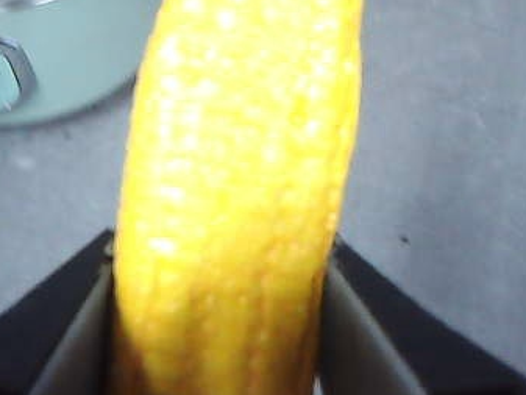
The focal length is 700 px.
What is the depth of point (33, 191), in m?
0.483
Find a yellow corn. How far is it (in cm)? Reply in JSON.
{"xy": [242, 145], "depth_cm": 10.0}
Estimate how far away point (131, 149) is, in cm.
10.4
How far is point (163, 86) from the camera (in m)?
0.101
